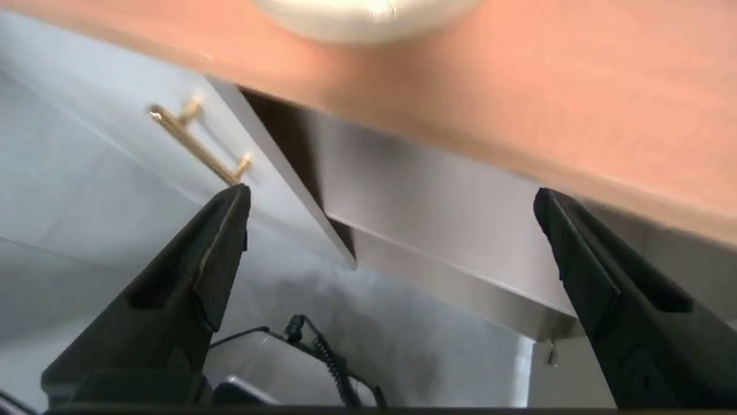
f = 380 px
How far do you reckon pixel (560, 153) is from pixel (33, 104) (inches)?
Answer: 26.0 inches.
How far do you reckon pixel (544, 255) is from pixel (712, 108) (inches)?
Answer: 13.8 inches.
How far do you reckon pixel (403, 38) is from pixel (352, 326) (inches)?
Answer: 30.1 inches.
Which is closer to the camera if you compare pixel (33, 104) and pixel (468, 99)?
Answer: Pixel (468, 99).
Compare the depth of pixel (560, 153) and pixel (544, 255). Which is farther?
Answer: Pixel (544, 255).
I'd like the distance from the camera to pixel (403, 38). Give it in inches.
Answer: 7.1 inches.
